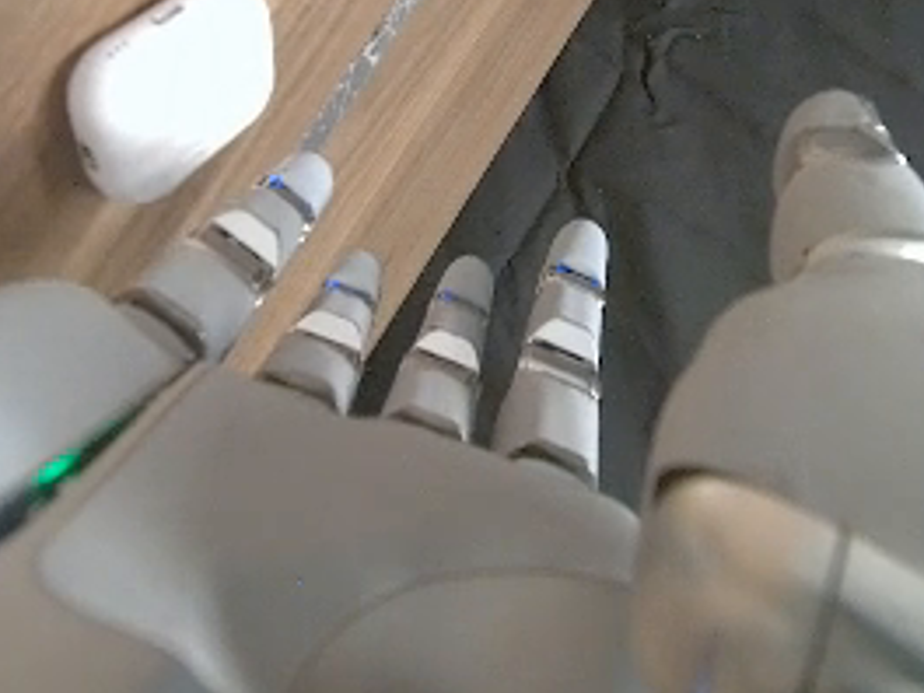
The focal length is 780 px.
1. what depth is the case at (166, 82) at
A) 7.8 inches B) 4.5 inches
A
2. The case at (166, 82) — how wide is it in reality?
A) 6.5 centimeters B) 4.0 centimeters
B
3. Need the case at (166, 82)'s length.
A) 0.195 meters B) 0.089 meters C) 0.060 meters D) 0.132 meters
C
